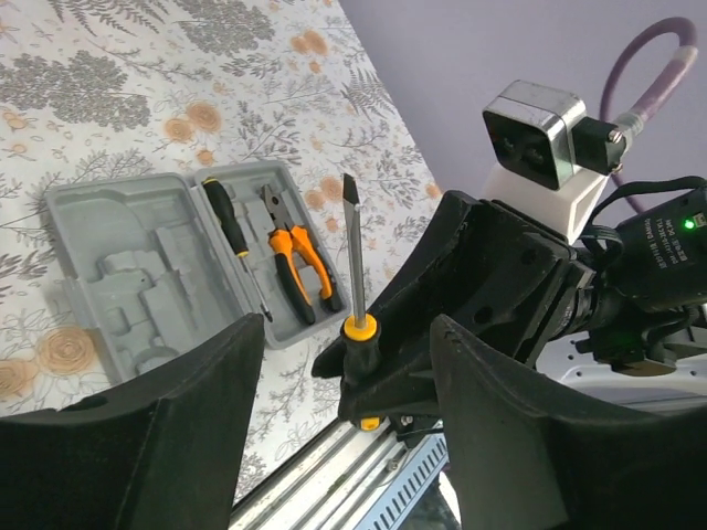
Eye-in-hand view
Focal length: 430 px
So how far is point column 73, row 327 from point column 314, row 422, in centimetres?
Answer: Around 23.9 centimetres, point to point.
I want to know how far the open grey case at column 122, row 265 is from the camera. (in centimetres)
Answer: Close to 35.7 centimetres.
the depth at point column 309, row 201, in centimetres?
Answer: The depth is 54.7 centimetres.
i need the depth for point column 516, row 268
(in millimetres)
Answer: Estimated at 193 millimetres.
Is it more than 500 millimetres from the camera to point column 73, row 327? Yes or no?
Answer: no
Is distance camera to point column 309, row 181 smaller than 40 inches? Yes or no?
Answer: yes
